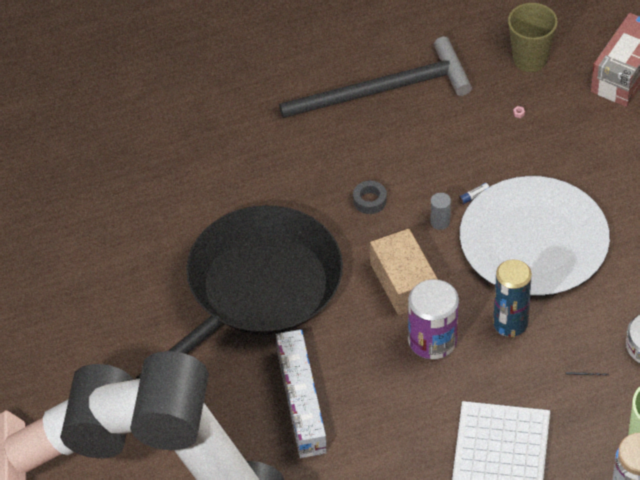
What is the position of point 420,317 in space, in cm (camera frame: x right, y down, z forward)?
(14.8, 11.4, 360.7)

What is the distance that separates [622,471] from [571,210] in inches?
21.83

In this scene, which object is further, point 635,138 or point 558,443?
point 635,138

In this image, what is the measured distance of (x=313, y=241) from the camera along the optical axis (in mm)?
3806

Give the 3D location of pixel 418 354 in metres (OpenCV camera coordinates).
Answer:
(0.148, 0.172, 3.686)

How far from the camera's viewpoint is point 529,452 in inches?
140.31

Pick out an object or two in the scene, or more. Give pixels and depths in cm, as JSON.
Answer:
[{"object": "pan", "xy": [261, 272], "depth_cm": 378.9}]

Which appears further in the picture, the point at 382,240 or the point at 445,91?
the point at 445,91

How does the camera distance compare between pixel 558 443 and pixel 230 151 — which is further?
pixel 230 151

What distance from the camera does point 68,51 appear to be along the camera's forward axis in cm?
408.1

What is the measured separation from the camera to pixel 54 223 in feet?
12.67

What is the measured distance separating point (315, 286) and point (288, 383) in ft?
0.71

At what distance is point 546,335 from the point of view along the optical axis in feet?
12.17

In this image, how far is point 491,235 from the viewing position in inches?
150.45

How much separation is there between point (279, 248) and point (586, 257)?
1.562 ft

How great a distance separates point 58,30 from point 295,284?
67.2cm

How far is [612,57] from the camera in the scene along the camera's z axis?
395.0cm

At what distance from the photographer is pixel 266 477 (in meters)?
3.36
